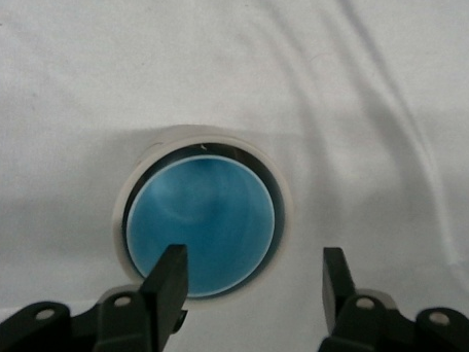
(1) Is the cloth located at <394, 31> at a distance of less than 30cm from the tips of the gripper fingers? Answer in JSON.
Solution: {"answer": true}
